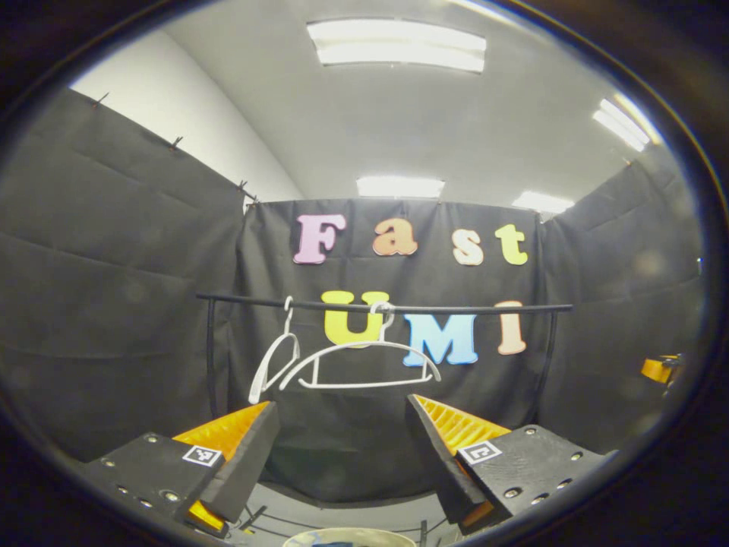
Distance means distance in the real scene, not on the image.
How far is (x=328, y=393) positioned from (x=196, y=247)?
1073 millimetres

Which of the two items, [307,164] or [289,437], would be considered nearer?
[289,437]

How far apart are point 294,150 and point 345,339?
2.772 meters

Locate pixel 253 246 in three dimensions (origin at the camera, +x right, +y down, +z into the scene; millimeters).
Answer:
(-660, -187, 1328)

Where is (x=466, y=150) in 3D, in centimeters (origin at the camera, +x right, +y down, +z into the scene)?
(135.4, -174.9, 251.8)

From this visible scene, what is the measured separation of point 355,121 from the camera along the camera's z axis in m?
2.170

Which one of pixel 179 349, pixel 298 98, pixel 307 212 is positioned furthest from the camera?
pixel 298 98

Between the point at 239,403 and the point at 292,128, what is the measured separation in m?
2.961

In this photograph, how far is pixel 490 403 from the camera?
0.934 metres

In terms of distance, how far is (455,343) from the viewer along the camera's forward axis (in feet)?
3.494

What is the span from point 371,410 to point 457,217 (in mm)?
1254

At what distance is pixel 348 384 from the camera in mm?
1017

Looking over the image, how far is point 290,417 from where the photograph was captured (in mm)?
955

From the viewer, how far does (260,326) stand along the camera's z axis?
1155 mm

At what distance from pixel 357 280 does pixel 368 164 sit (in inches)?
99.83

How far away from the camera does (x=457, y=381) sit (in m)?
0.994

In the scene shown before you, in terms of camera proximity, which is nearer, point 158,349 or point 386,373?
point 158,349

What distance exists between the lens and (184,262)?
94.4cm

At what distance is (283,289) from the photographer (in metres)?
1.258

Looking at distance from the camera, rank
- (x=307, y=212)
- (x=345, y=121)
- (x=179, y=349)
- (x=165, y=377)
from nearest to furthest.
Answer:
(x=165, y=377) → (x=179, y=349) → (x=307, y=212) → (x=345, y=121)

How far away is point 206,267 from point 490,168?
3511 millimetres

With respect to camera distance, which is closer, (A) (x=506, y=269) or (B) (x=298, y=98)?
(A) (x=506, y=269)

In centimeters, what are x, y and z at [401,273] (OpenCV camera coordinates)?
(19.4, -0.3, 126.2)
